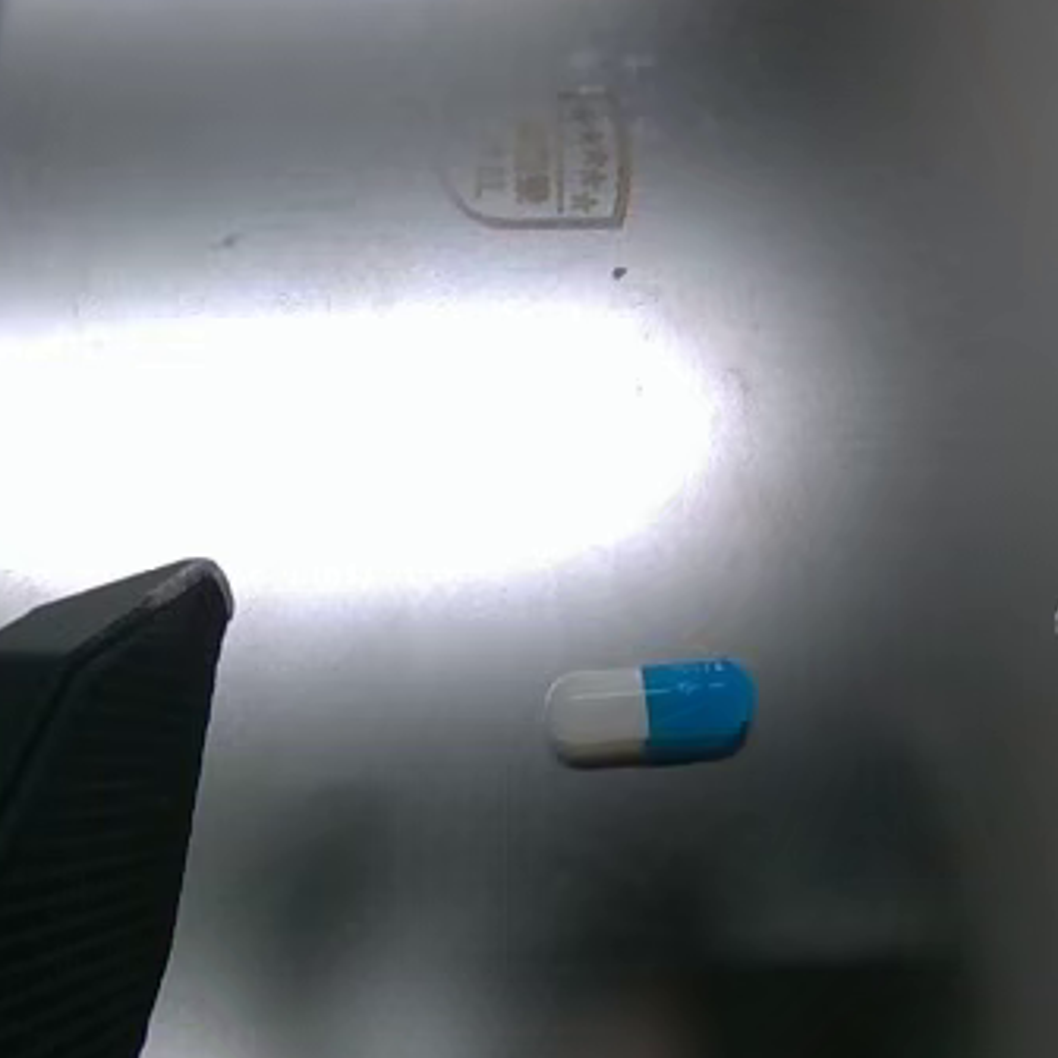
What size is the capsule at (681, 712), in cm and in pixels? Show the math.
Actual size ~ 2.1 cm
Endpoints: (545, 723), (756, 707)
Size in pixels = sqrt((756 - 545)**2 + (723 - 707)**2) = 212 px
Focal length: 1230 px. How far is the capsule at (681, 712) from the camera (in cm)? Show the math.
Depth = focal length * actual size / size in pixels = 1230 * 2.1 / 212 = 12.2 cm
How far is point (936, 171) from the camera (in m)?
0.150
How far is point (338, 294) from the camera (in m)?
0.144
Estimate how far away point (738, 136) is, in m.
0.151
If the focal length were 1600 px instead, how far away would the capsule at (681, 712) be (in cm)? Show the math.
Depth = focal length * actual size / size in pixels = 1600 * 2.1 / 212 = 15.8 cm
